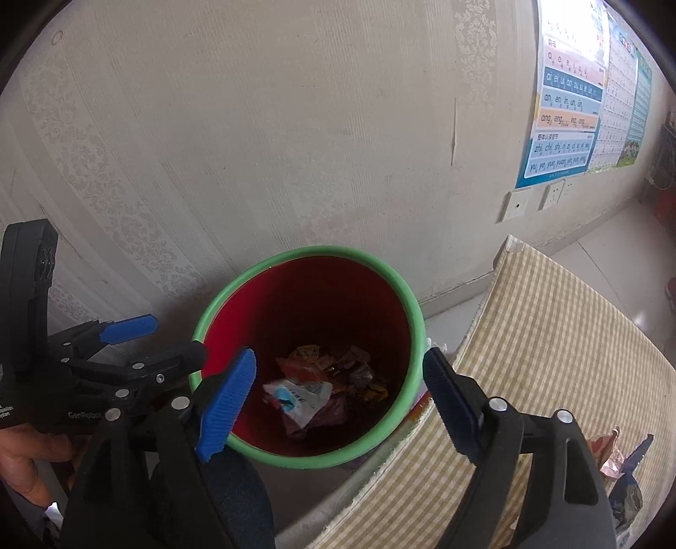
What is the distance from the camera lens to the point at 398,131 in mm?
291

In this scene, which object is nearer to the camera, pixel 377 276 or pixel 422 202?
pixel 377 276

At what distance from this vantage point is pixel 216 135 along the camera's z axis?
0.746 ft

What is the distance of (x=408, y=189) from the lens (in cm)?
37.2

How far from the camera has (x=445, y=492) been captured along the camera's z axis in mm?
159

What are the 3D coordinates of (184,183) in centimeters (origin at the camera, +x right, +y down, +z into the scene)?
(-18.5, -12.2, 25.6)

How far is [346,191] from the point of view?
345 millimetres

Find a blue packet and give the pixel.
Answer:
(629, 494)

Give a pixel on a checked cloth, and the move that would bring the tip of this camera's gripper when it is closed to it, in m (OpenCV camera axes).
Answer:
(549,338), offset (0.233, 0.023, 0.084)

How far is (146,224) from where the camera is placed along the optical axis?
271 millimetres

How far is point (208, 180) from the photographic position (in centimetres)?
26.5

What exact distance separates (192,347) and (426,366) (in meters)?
0.126

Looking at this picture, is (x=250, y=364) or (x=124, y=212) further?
(x=124, y=212)

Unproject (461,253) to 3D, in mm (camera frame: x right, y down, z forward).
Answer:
(289, -73, 558)

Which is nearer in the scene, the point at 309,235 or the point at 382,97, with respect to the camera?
the point at 382,97

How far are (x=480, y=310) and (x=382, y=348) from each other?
163 millimetres

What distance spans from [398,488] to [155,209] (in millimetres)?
409

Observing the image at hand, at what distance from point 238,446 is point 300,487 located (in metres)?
0.522

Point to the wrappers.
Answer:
(304,392)

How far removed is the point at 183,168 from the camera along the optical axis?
24.1 centimetres
